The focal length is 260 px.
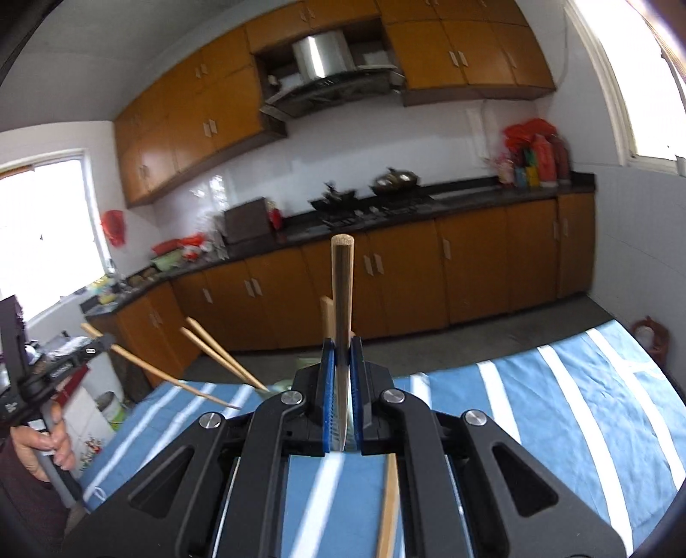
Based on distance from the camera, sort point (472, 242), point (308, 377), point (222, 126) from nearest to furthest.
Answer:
point (308, 377) < point (472, 242) < point (222, 126)

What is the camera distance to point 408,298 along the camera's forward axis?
1.489 metres

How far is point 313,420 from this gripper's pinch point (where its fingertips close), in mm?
58

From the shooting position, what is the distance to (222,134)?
1467 millimetres

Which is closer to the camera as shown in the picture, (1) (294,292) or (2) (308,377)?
(2) (308,377)

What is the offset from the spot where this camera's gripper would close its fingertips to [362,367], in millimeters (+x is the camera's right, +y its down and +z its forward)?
(6, -3, -33)

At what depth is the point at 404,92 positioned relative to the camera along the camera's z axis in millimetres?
1363

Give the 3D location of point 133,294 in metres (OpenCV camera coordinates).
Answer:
(-1.409, 0.106, 1.377)

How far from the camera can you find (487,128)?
59.27 inches

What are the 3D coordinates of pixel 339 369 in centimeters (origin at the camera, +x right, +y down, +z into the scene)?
(-0.2, 4.3, 12.0)

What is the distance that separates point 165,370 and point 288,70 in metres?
2.426

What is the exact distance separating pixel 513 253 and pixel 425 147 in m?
0.956

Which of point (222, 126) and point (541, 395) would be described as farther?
point (222, 126)

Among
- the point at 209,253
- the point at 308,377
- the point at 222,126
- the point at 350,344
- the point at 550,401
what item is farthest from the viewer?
the point at 209,253

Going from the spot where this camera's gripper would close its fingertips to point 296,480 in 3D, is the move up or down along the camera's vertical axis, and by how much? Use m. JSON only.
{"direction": "down", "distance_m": 0.263}

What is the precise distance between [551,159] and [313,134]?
1.677 meters

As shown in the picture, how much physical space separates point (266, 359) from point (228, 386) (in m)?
1.250

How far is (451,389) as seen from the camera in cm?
40.4

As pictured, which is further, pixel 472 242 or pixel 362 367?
pixel 472 242

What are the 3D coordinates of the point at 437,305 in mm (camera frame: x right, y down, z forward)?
(552, 157, 1481)

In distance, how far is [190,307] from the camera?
177.3cm

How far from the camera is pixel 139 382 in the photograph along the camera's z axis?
53.34 inches

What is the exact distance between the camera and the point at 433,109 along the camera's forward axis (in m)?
1.537

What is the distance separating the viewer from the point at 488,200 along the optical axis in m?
1.249

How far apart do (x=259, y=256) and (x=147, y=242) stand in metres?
1.552

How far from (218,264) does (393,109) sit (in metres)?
1.612

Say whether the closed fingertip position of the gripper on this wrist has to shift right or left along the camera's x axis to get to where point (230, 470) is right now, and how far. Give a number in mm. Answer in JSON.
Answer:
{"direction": "left", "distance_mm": 35}
